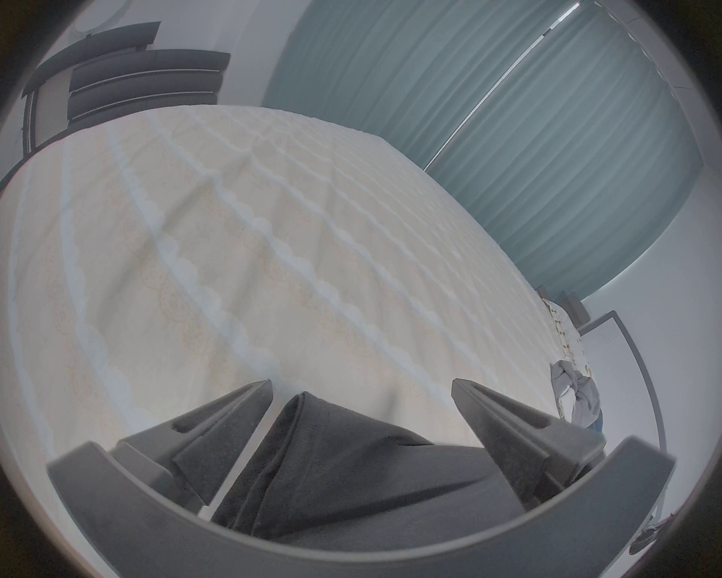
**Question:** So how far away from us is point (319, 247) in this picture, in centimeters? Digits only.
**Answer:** 18.8

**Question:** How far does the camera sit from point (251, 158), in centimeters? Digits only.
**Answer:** 21.4

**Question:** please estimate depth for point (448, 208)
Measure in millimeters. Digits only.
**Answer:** 646

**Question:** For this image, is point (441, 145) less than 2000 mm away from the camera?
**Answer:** yes

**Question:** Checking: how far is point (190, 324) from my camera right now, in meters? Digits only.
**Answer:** 0.094

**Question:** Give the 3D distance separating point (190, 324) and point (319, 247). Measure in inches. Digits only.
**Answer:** 5.1

